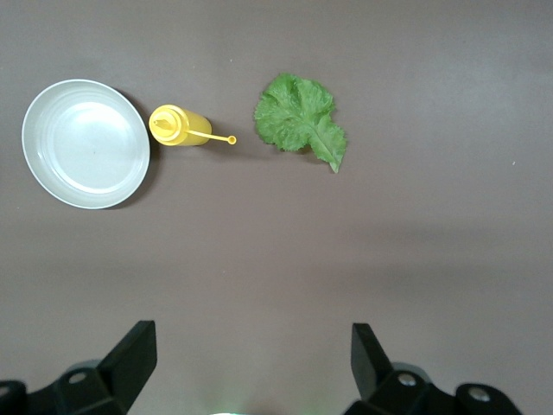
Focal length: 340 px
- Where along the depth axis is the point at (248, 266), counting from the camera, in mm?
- About 578 mm.
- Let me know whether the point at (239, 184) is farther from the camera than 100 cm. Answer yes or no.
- no
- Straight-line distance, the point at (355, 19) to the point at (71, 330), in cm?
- roughly 72 cm
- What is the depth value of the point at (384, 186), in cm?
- That's 55 cm.
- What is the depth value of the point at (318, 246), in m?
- Estimated at 0.57 m.
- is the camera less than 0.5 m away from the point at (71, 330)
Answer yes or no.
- no
